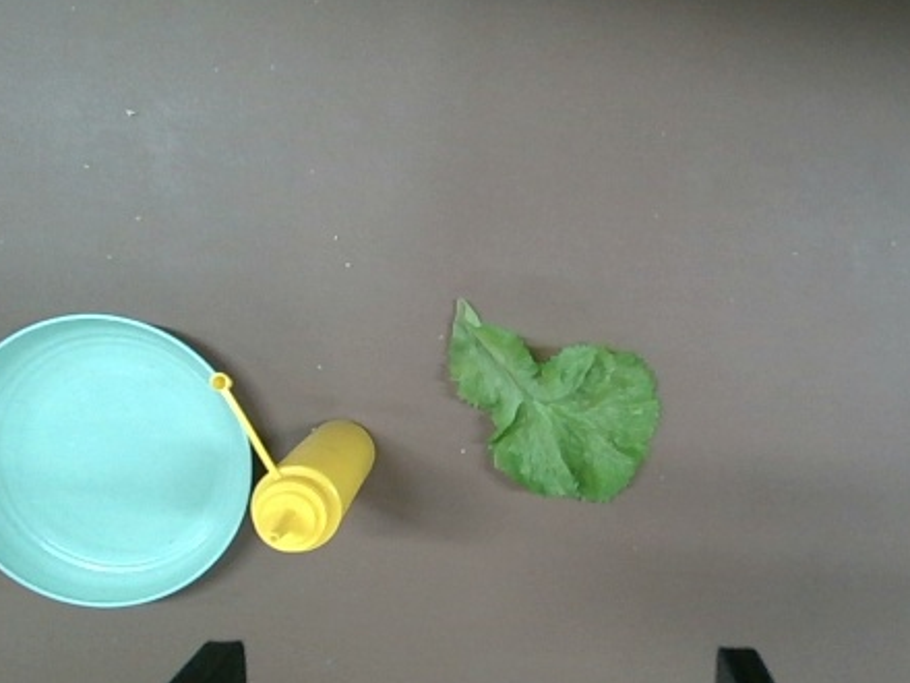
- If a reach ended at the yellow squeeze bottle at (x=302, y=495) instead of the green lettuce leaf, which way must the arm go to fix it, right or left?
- right
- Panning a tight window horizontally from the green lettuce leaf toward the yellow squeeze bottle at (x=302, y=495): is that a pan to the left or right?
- left
